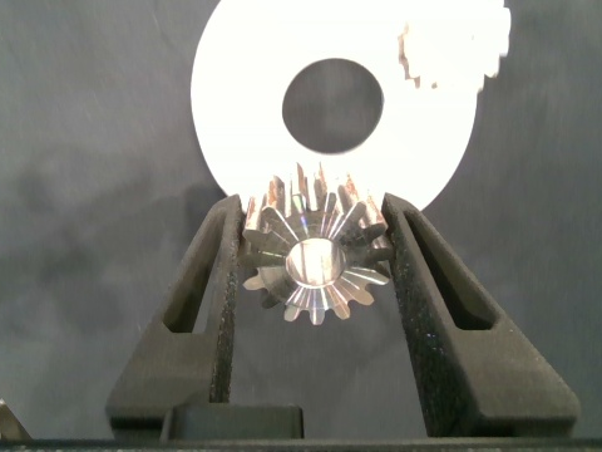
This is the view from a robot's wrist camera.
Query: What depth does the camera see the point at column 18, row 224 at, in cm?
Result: Somewhere near 22.1 centimetres.
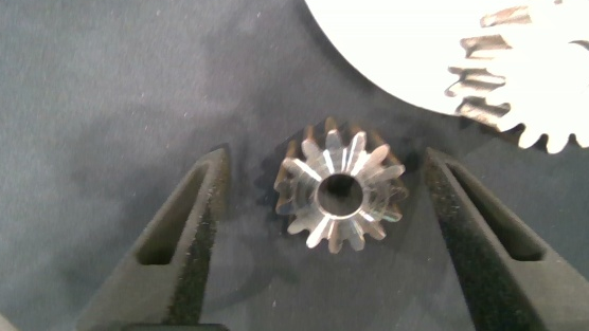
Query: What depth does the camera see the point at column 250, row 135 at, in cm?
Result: Somewhere near 13.0 centimetres.
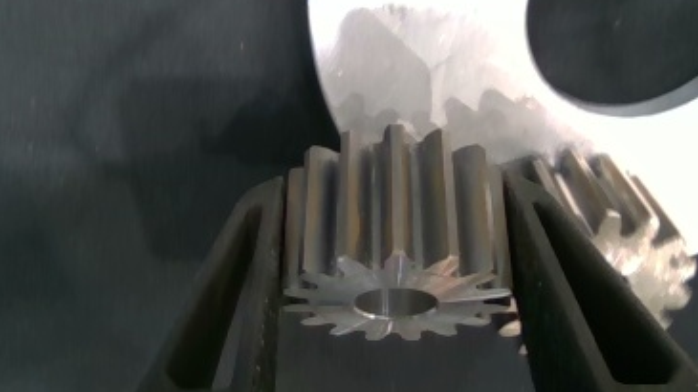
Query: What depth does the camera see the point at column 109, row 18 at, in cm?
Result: Somewhere near 13.5 centimetres.
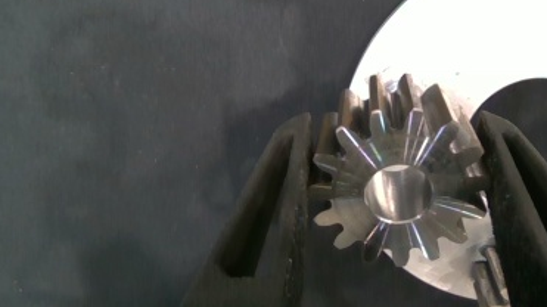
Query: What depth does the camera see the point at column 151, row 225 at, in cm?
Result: Somewhere near 20.8 centimetres.
